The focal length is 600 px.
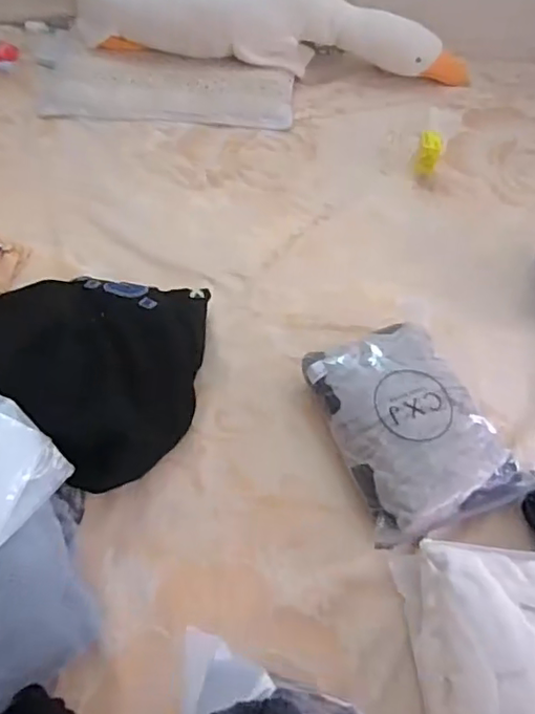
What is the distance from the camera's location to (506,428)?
114.7 cm

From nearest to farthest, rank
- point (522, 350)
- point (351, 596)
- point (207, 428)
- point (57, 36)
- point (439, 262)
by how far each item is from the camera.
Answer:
point (351, 596)
point (207, 428)
point (522, 350)
point (439, 262)
point (57, 36)

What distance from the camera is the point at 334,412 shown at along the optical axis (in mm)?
1054

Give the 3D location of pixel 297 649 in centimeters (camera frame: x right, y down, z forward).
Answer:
(4.4, 44.5, 95.4)

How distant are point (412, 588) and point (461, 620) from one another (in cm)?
13.6

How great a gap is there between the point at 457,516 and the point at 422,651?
206 millimetres

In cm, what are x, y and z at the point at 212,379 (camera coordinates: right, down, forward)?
(-10.7, 4.1, 114.9)

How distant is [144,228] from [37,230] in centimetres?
24.3

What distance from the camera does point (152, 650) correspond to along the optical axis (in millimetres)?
904

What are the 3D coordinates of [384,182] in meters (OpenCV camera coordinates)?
(0.299, -0.448, 1.516)

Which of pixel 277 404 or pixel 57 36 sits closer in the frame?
pixel 277 404

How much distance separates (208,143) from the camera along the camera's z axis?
153.7 centimetres

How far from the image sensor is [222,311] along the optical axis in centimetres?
124.4

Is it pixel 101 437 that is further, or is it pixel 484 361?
pixel 484 361

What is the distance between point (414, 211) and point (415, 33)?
0.550 meters

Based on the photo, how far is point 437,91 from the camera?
170.5 centimetres

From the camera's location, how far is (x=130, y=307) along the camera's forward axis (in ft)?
3.745

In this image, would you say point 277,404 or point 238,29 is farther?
point 238,29

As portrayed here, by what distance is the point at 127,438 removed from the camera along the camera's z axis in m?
1.051

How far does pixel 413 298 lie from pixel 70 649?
3.151 ft

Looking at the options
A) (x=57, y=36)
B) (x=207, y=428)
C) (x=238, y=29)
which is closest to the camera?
(x=207, y=428)

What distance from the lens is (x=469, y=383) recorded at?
1228 millimetres

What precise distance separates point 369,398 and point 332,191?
0.674m
